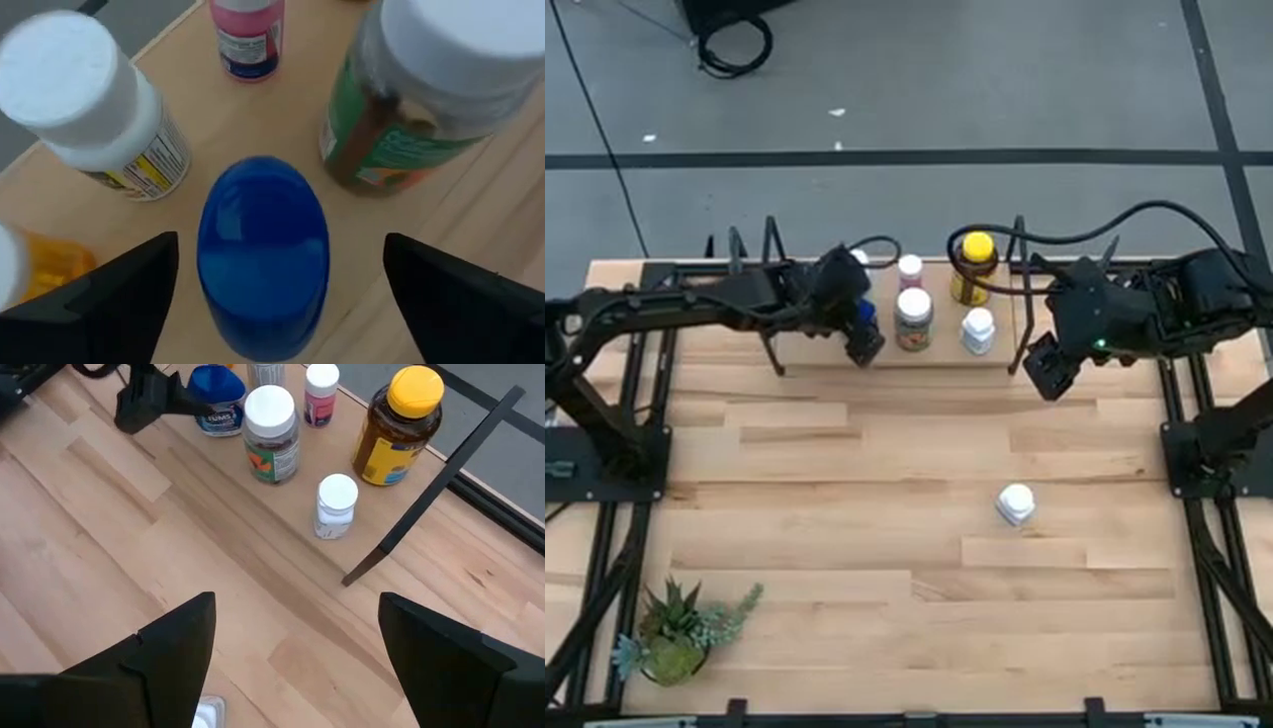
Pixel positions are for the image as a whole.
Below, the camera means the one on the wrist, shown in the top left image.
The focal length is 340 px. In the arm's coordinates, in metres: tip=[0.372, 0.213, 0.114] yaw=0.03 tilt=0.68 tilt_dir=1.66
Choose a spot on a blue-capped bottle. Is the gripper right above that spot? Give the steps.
Blue-capped bottle: pixel (262, 252)
Going straight down, the gripper lands at: (289, 251)
Offset right in the picture ≈ -0.008 m
Offset up in the picture ≈ -0.002 m
Picture right, in the arm's axes = (cos(yaw), sin(yaw)) = (cos(0.03), sin(0.03)) = (1.000, 0.030)
Picture up, in the arm's axes = (-sin(yaw), cos(yaw)) = (-0.030, 1.000)
Move = offset right × picture right + offset up × picture up = -0.008 × (1.000, 0.030) + (-0.002) × (-0.030, 1.000) = (-0.008, -0.002) m
Goal = tip + move = (0.372, 0.213) + (-0.008, -0.002) = (0.364, 0.211) m
Length of the move = √((-0.008)² + (-0.002)²) = 0.008 m
Lined up (within 0.02 m)? 0.008 < 0.02, so yes
